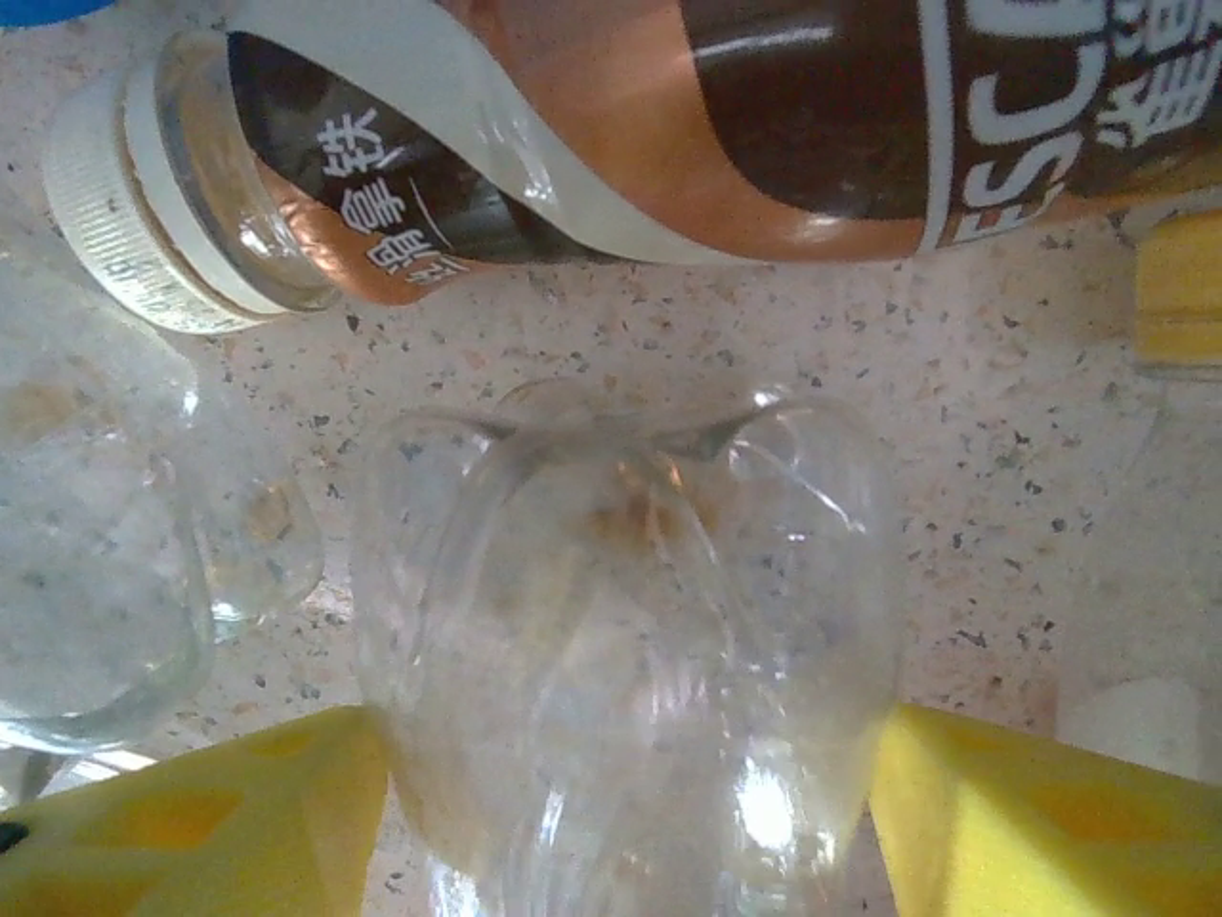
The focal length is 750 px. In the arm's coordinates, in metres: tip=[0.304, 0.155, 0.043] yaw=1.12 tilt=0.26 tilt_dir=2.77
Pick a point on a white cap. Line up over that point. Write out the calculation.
White cap: at (121, 209)
Going straight down, the gripper lands at: (625, 735)
Offset right in the image ≈ -0.056 m
Offset up in the image ≈ 0.065 m
Image right, in the arm's axes = (cos(yaw), sin(yaw)) = (cos(1.12), sin(1.12)) = (0.436, 0.900)
Image up, in the arm's axes = (-sin(yaw), cos(yaw)) = (-0.900, 0.436)
Move = offset right * image right + offset up * image up = -0.056 * (0.436, 0.900) + 0.065 * (-0.900, 0.436) = (-0.083, -0.022) m
Goal = tip + move = (0.304, 0.155) + (-0.083, -0.022) = (0.221, 0.133) m
Length of the move = sqrt((-0.083)^2 + (-0.022)^2) = 0.086 m
Lined up before the move (within 0.02 m)? 0.086 >= 0.02, so no
